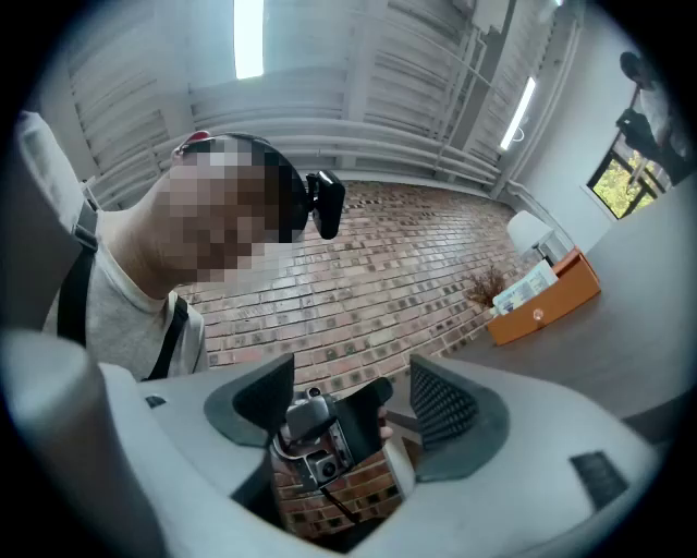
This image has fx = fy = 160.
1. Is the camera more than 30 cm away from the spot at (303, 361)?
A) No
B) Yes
B
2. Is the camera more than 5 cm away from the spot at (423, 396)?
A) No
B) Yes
B
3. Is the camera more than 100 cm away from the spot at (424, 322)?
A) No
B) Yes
A
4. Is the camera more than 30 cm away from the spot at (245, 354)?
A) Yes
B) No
A
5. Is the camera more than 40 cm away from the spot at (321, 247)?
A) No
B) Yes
B
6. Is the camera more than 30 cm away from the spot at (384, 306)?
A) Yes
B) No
A
